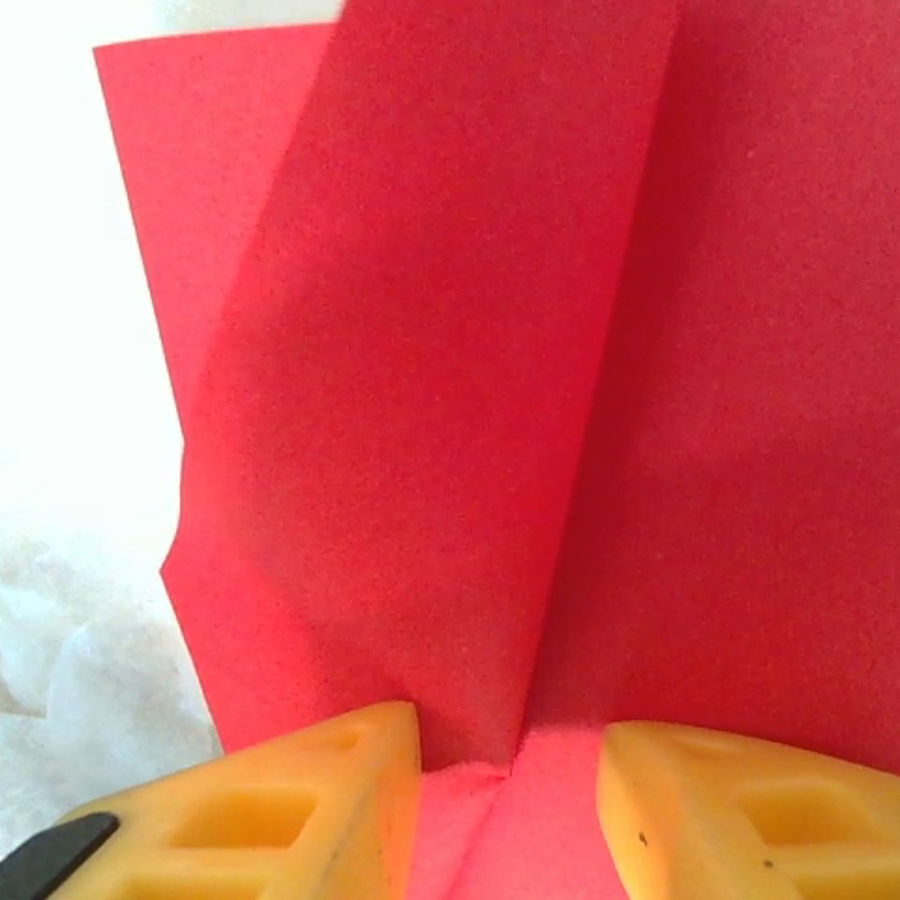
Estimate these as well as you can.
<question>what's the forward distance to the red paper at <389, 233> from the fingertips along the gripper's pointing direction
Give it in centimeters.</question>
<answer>1.2 centimeters</answer>
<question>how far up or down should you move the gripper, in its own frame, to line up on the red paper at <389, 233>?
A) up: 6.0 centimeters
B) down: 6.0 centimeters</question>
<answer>A)</answer>
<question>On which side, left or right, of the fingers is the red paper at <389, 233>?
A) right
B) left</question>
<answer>B)</answer>
